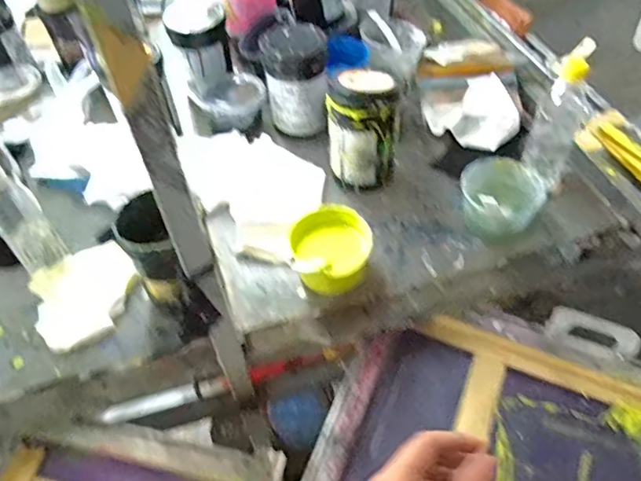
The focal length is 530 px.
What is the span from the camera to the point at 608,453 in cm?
73.4

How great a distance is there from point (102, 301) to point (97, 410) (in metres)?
0.15

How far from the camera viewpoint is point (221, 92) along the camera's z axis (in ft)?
3.40

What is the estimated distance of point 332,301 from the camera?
2.512 ft

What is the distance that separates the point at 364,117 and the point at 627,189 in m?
0.45

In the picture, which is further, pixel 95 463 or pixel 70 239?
pixel 70 239

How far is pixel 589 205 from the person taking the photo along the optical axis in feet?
2.87

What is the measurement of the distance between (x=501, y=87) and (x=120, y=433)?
85.1 centimetres

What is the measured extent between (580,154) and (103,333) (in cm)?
81.5

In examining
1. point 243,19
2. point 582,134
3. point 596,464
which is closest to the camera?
point 596,464

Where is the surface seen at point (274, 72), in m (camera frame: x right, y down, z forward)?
(-0.077, -0.282, 0.896)

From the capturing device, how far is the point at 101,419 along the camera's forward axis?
741 mm

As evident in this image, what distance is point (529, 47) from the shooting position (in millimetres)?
1117

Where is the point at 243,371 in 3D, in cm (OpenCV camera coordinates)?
(-10.2, 17.3, 70.5)

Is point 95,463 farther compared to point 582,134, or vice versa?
point 582,134

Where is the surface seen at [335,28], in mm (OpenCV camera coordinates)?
(31, -422, 1062)

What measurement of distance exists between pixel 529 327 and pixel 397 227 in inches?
9.84

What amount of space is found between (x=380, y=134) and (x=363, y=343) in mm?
313

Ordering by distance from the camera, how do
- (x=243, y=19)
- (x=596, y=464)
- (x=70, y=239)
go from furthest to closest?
(x=243, y=19) → (x=70, y=239) → (x=596, y=464)

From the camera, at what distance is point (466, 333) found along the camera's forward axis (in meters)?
0.82

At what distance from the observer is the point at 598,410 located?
0.77m

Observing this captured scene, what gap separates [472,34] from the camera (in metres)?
1.25

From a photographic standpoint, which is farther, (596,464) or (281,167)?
(281,167)
